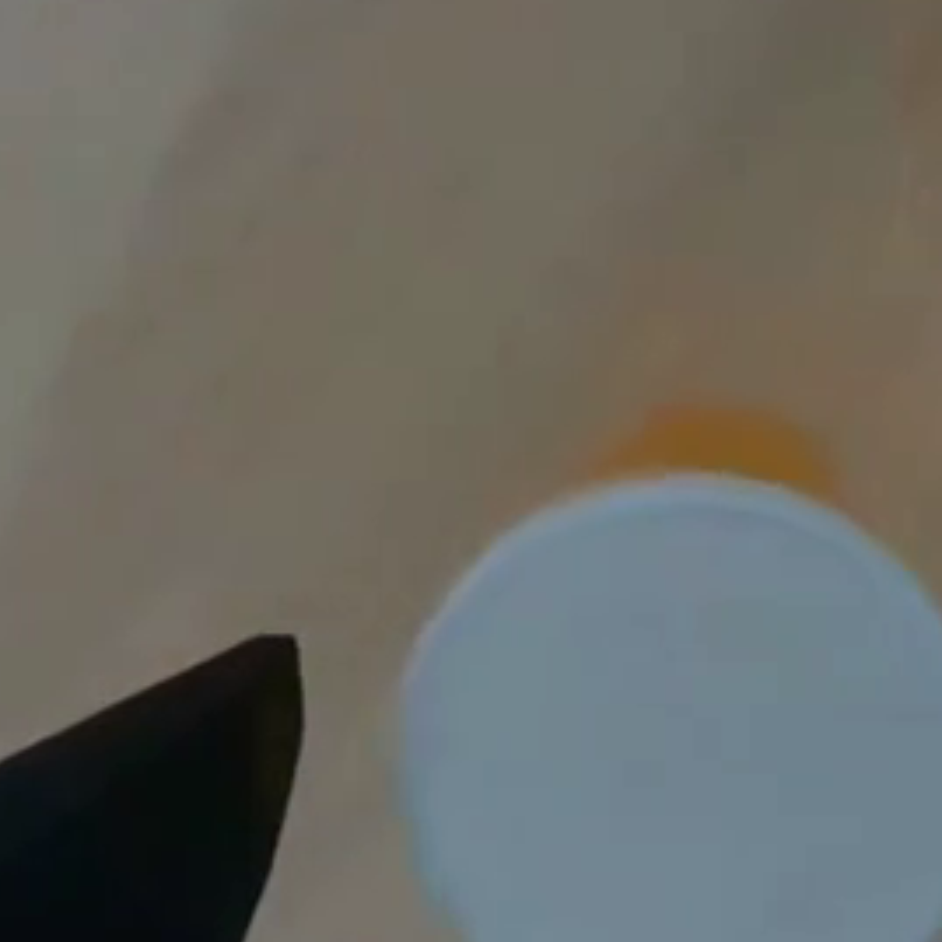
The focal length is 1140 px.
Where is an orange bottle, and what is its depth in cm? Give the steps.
Location: (695, 737)
Opposite edges: (466, 940), (914, 581)
Apparent size = √((914 − 466)² + (940 − 581)²) = 574 px
True size ≈ 4.2 cm
Distance from the camera = focal length × true size / apparent size = 1140 × 4.2 / 574 = 8.3 cm
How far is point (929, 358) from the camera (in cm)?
13.6
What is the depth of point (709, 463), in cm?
14.1
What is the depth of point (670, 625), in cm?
7.8
